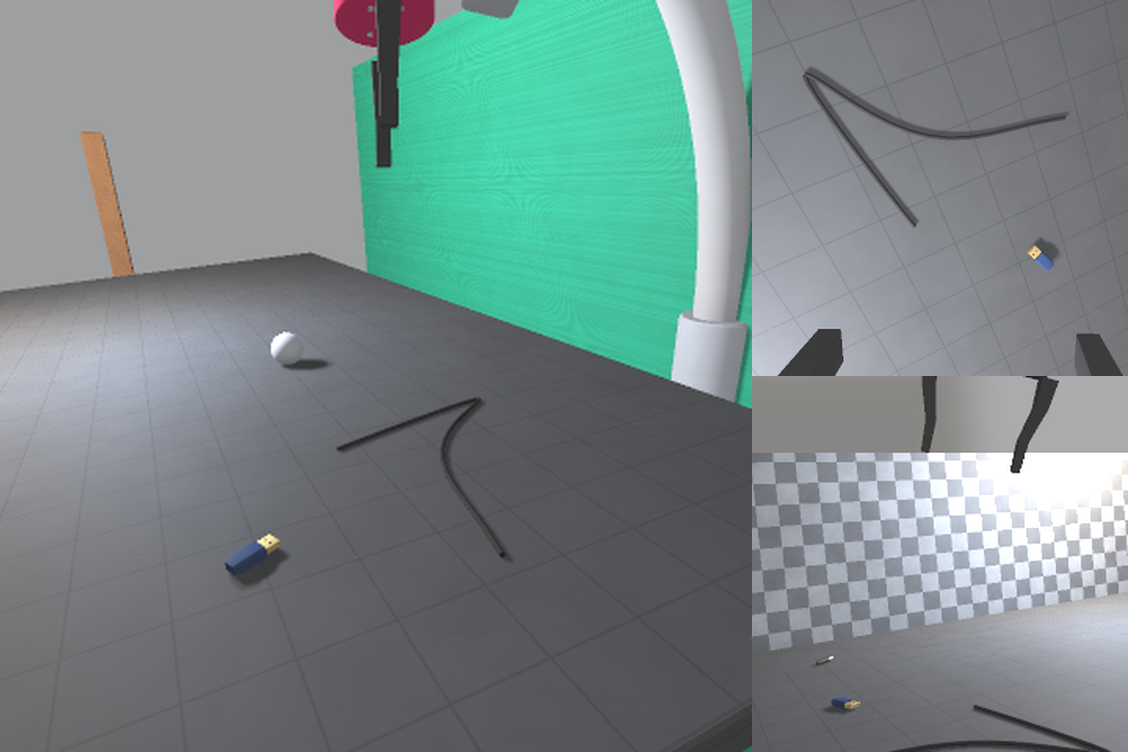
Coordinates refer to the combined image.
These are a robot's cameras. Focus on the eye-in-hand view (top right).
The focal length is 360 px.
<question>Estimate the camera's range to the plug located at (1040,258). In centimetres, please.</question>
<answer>41 cm</answer>
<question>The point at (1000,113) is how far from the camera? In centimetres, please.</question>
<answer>36 cm</answer>
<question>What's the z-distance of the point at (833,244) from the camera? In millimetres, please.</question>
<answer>373 mm</answer>
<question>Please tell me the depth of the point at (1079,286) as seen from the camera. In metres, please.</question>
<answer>0.44 m</answer>
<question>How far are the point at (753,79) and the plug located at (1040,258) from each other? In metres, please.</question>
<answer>0.33 m</answer>
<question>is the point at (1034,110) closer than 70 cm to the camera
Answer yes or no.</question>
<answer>yes</answer>
